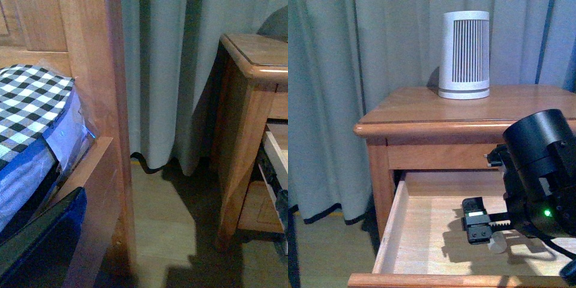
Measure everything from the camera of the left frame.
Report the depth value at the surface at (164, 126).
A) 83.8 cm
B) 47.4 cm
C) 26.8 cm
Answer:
A)
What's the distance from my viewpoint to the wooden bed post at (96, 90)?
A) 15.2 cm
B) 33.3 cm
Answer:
B)
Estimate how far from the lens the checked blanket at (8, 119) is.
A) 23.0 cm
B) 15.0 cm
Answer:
A)
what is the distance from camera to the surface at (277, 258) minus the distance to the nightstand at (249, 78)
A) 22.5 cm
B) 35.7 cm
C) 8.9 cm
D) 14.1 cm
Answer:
A)
